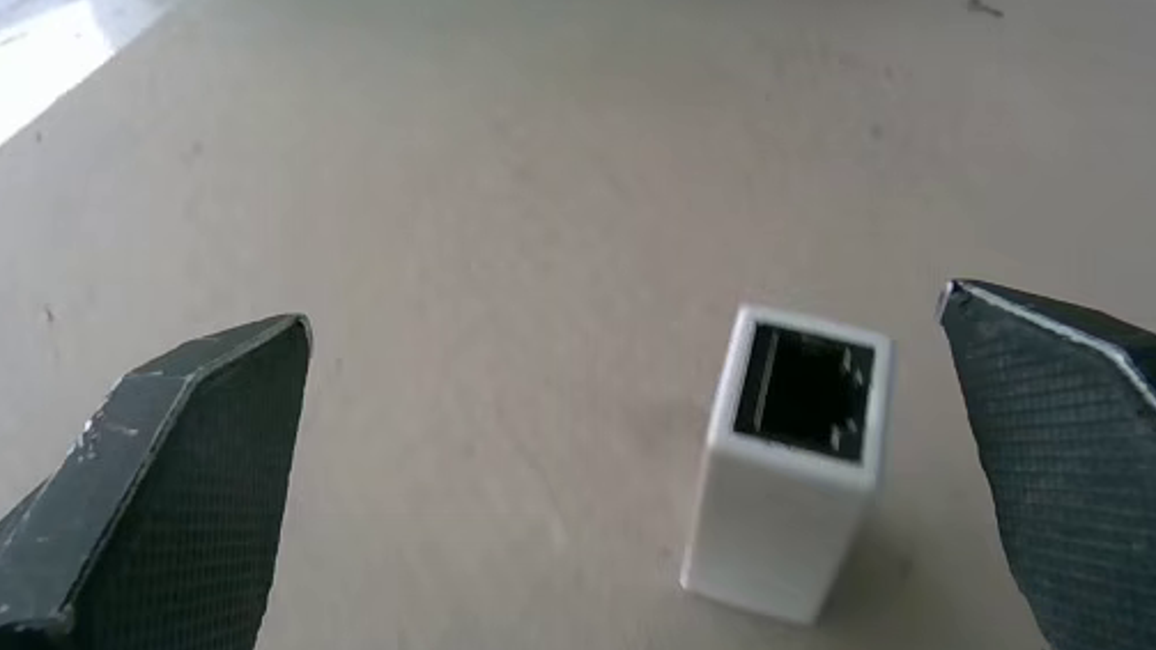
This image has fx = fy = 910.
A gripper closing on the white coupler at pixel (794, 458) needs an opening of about 1.7 cm.
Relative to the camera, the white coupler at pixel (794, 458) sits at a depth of 9.0 cm.
